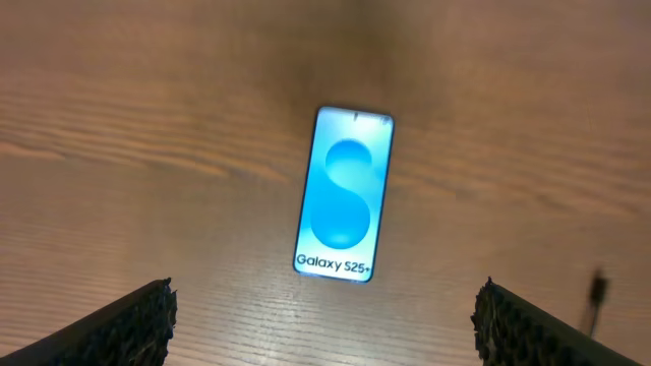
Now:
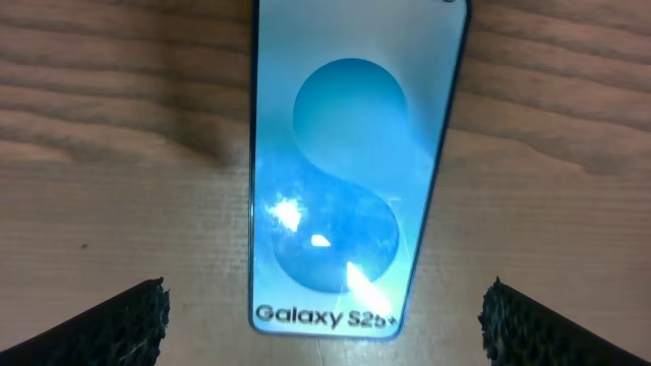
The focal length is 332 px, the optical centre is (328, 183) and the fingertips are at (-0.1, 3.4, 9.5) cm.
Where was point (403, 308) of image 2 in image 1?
[373, 261]
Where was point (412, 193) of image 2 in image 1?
[375, 197]
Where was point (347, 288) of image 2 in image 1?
[344, 246]
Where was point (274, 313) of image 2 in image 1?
[306, 260]
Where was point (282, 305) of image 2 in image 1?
[311, 255]
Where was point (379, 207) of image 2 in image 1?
[361, 203]
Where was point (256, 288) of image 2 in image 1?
[299, 244]
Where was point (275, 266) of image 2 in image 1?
[310, 232]
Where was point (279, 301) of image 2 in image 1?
[309, 252]
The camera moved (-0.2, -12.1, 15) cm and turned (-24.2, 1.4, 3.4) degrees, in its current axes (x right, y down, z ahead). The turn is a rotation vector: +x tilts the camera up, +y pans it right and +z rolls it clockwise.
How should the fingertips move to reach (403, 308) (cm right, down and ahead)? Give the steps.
Same point in image 1: (373, 261)
Lens distortion: small
Without the rotation = (373, 261) rotated by (24.2, -1.4, -3.4) degrees = (365, 116)
Shift in y = 116 - 308 = -192 px
Pixels from centre = 116 - 183 = -67 px
Depth = (focal length · move down - pixels from centre · move ahead) / shift = (332 · (-12.1) - (-67) · 15) / (-192) = (-4017.2 - (-1005)) / (-192) = -3012.2 / (-192) = 15.7 cm
Right of the camera = (x - centre x) · depth / focal length = (403 - 328) · 15.7 / 332 = 3.5 cm
Down from the camera = (y - centre y) · depth / focal length = (308 - 183) · 15.7 / 332 = 5.9 cm
From the fingertips = (right, down, depth) - fingertips = (3.5, 5.9, 15.7) - (-0.1, 3.4, 9.5) = (3.6, 2.5, 6.2) cm
Is that point where the fingertips would close? no
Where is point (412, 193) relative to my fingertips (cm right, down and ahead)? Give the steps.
Same point in image 1: (375, 197)
Lens distortion: small
Without the rotation = (375, 197) rotated by (24.2, -1.4, -3.4) degrees = (366, 48)
Shift in y = 48 - 193 = -145 px
Pixels from centre = 48 - 183 = -135 px
Depth = (focal length · move down - pixels from centre · move ahead) / shift = (332 · (-12.1) - (-135) · 15) / (-145) = (-4017.2 - (-2025)) / (-145) = -1992.2 / (-145) = 13.7 cm
Right of the camera = (x - centre x) · depth / focal length = (412 - 328) · 13.7 / 332 = 3.5 cm
Down from the camera = (y - centre y) · depth / focal length = (193 - 183) · 13.7 / 332 = 0.4 cm
From the fingertips = (right, down, depth) - fingertips = (3.5, 0.4, 13.7) - (-0.1, 3.4, 9.5) = (3.6, -3.0, 4.2) cm
Is that point where the fingertips would close? no
